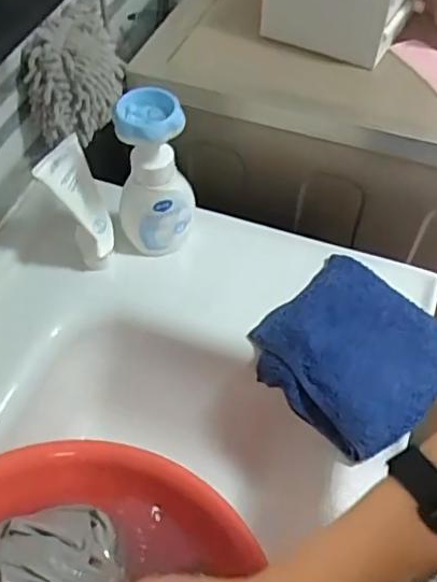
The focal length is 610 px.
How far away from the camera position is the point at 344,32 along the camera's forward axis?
0.759m

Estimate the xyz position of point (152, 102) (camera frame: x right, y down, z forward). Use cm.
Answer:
(-6.7, -19.0, 62.5)

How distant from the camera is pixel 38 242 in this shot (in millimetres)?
722

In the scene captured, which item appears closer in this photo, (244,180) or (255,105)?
(255,105)

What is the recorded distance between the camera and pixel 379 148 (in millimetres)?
723

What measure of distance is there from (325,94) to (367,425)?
39.8cm

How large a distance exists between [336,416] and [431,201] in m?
0.317

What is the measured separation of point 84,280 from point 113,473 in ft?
0.892

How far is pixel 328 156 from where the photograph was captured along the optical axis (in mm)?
753

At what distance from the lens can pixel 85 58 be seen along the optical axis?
67.3cm

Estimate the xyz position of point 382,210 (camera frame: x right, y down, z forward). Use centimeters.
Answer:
(21.0, -10.3, 79.3)

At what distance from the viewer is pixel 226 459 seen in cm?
70.6

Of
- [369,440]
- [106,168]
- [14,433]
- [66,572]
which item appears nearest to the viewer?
[66,572]

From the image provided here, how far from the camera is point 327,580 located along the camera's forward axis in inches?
13.14

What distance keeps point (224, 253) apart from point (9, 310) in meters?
0.276

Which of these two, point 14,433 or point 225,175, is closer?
point 14,433

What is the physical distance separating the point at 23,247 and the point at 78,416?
0.686 feet

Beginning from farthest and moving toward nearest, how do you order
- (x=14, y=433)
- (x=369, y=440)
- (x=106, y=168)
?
(x=106, y=168) > (x=14, y=433) > (x=369, y=440)

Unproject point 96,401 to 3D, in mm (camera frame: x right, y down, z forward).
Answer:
(-146, 132, 717)

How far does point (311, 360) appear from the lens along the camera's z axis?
616 millimetres

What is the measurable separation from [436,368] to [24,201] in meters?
0.499

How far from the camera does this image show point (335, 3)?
2.409 feet

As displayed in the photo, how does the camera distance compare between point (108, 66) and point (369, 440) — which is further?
point (108, 66)
